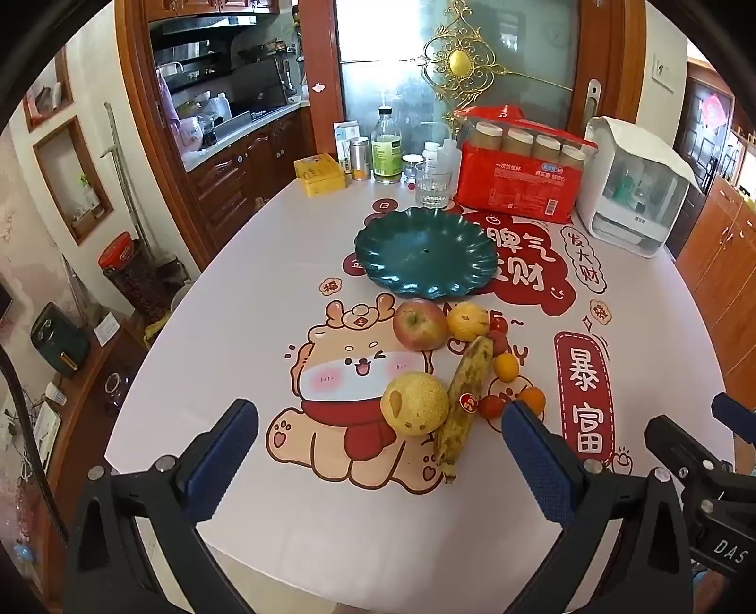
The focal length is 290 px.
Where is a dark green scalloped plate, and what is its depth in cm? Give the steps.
Position in the image: (416, 250)
Edges: (354, 246), (497, 259)
Span in the image = sqrt((497 - 354)**2 + (259 - 246)**2) = 144 px
Actual span ~ 24.0 cm
Distance = focal length * actual span / span in the image = 290 * 24.0 / 144 = 48.3 cm
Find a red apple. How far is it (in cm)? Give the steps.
Position in the image: (418, 322)
Edges: (414, 299), (425, 350)
Span in the image = sqrt((425 - 414)**2 + (350 - 299)**2) = 52 px
Actual span ~ 6.2 cm
Distance = focal length * actual span / span in the image = 290 * 6.2 / 52 = 34.6 cm
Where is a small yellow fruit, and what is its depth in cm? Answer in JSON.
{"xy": [468, 320], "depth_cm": 34.3}
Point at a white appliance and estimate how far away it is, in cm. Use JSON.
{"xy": [613, 199], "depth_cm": 43.8}
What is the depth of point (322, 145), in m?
0.71
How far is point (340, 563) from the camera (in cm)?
21.7
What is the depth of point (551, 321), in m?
0.39
